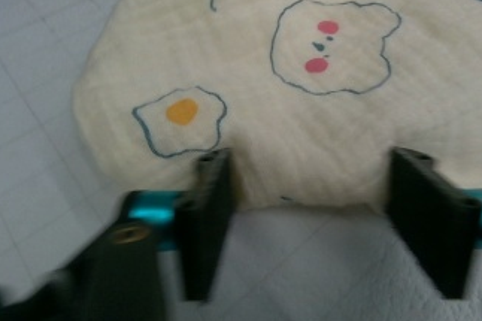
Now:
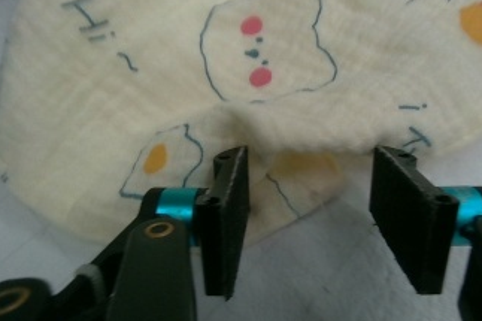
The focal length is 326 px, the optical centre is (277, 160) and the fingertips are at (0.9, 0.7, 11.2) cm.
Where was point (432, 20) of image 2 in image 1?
out of view
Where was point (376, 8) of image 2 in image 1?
[453, 41]
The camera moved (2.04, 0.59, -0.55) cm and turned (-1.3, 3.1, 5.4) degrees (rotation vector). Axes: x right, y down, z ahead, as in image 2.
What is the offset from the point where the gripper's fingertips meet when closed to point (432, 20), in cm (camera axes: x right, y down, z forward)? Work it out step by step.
Same point in image 1: out of view, so can't triangulate
Estimated depth: about 13.0 cm
Right of the camera = (x - centre x) * depth / focal length = (432 - 277) * 13.0 / 326 = 6.2 cm
Down from the camera = (y - centre y) * depth / focal length = (20 - 160) * 13.0 / 326 = -5.6 cm
Offset = (right, down, depth) - fingertips = (6.2, -5.6, 13.0) - (0.9, 0.7, 11.2) = (5.3, -6.3, 1.8) cm
Between the fingers? no
